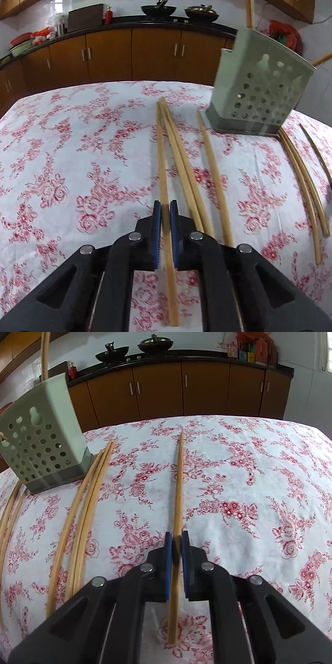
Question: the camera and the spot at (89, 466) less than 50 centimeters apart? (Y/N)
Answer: Y

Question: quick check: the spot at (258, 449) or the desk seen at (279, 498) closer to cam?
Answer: The desk seen at (279, 498) is the nearer one.

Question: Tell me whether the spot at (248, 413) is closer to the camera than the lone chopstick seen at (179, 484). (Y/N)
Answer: N

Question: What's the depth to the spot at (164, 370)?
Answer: 87.6 centimeters, roughly.

